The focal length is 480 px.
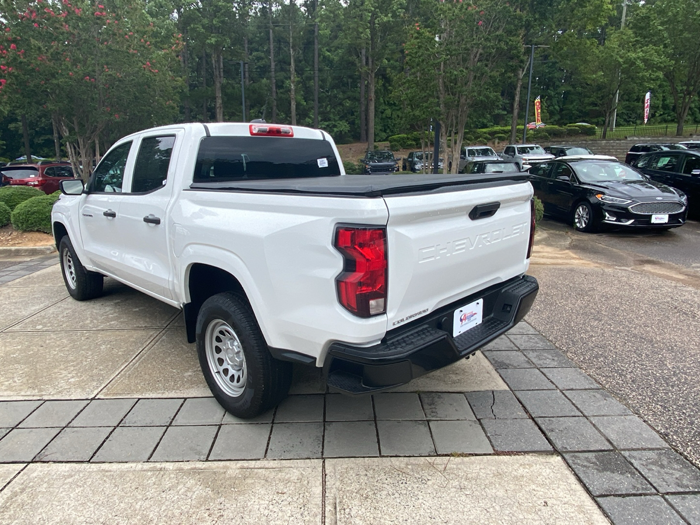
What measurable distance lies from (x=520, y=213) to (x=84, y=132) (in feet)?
47.9

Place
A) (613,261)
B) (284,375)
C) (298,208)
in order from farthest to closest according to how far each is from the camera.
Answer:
(613,261) → (284,375) → (298,208)

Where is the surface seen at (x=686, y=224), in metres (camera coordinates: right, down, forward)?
(7.26, -0.83, 10.68)

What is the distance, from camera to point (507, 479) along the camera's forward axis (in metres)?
2.55

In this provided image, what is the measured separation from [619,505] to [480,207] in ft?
5.41

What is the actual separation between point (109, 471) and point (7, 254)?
25.5 ft

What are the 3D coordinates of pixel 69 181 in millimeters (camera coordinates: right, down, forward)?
(-2995, -862, 5100)

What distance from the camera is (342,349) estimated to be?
7.70ft

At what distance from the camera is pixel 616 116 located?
50.0 meters

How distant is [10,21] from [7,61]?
0.99 m

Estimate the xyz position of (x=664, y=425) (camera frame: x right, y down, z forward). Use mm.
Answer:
(1935, 1006, 3041)

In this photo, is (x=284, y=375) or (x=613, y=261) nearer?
(x=284, y=375)

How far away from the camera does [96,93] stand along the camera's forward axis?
1295 centimetres

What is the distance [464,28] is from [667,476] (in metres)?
11.9

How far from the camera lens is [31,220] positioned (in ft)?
30.3

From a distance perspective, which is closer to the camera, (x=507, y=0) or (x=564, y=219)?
(x=564, y=219)

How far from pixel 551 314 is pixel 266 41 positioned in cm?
5137

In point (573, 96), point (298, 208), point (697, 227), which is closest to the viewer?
point (298, 208)

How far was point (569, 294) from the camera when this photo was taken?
5.85 m

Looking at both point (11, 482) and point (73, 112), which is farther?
point (73, 112)

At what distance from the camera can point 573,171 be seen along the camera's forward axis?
10.6 meters

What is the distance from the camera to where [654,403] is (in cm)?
331

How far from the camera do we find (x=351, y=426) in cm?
303
